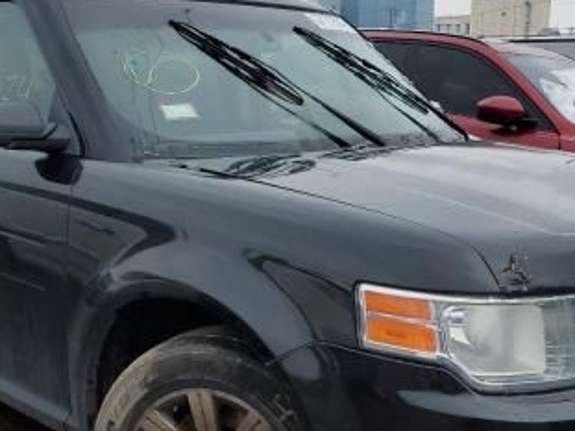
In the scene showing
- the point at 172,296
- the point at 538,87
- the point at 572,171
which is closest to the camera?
the point at 172,296

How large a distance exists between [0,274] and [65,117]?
0.58 meters

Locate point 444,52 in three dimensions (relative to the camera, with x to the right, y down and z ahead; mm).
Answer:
(1056, -1087, 6237)

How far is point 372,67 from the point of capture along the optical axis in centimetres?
377

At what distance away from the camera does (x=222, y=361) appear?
2315 mm

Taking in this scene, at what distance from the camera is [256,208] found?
7.64ft

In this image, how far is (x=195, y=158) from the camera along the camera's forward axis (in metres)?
2.76

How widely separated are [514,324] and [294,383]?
0.53 metres

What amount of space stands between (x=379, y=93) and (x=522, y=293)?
5.59 feet

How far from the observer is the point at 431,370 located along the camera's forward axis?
2002 millimetres

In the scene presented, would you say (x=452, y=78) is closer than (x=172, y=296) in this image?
No

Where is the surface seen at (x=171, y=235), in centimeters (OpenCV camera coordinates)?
(-31, 6, 245)

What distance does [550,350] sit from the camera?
2.05 m

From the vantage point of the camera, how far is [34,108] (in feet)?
9.07

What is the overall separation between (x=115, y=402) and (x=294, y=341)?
2.24 ft

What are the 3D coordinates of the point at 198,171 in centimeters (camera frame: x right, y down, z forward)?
(-25, -12, 260)

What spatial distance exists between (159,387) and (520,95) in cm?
401

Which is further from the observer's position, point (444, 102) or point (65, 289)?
point (444, 102)

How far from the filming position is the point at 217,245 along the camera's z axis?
7.70ft

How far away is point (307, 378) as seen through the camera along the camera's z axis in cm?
212

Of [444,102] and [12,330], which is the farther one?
[444,102]

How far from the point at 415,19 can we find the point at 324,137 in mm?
48333

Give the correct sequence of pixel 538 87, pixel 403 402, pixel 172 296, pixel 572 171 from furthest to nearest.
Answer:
pixel 538 87 > pixel 572 171 > pixel 172 296 > pixel 403 402
